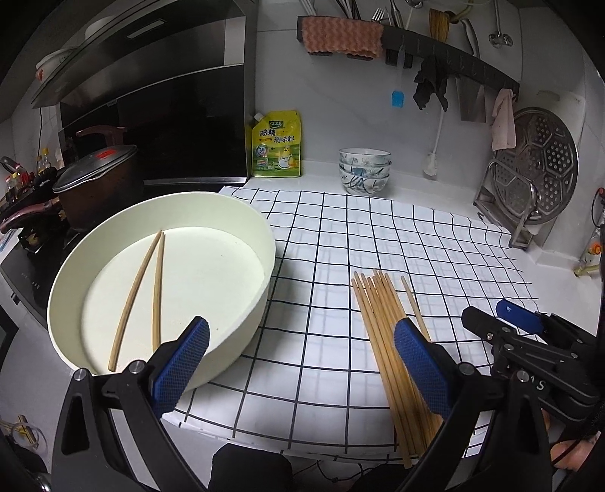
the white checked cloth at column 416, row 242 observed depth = 38.2 centimeters
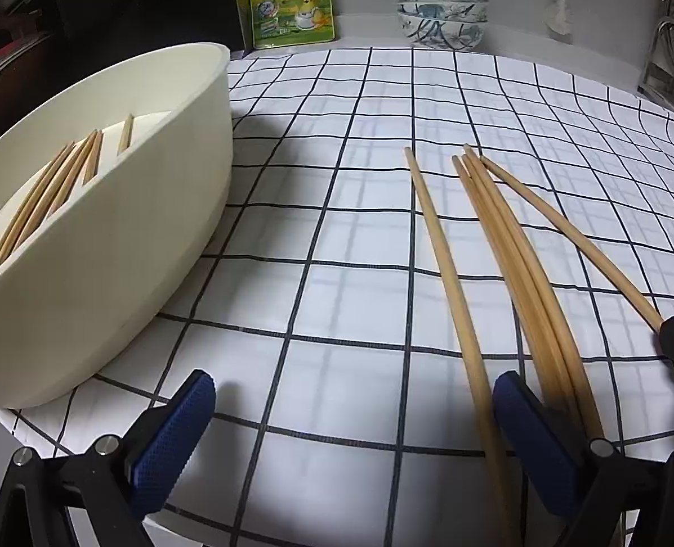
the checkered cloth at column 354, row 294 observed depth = 14.7 centimeters
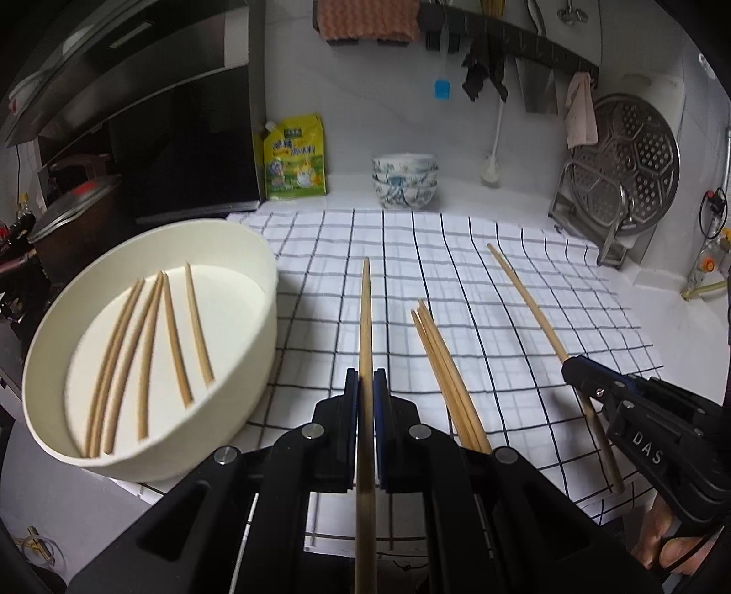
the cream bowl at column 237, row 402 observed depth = 15.2 centimeters
